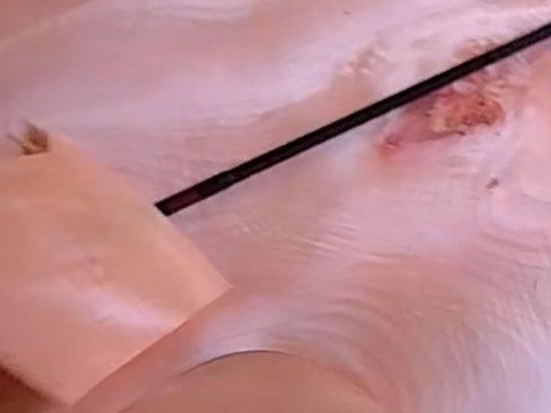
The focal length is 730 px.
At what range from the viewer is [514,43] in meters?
0.85

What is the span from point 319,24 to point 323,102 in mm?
113

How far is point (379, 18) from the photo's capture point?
89.7 centimetres

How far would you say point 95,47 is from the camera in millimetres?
936

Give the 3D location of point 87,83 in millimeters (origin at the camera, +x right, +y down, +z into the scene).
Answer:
(-217, -140, 909)

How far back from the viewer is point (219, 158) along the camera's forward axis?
82.9 centimetres

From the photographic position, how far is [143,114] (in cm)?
86.7

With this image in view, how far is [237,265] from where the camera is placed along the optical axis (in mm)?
760

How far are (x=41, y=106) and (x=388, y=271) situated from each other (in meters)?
0.45

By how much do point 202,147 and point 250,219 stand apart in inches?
4.20

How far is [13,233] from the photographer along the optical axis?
742 mm

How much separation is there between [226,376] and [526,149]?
0.39 metres

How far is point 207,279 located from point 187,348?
7.6 centimetres

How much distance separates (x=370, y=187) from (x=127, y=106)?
29.8cm

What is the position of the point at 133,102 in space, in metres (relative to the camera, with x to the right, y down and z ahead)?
(-0.160, -0.116, 0.879)

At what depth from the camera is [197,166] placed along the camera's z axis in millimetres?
826

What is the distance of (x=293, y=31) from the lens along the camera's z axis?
2.964 feet

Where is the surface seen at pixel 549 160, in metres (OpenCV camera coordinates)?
(0.290, -0.048, 0.763)
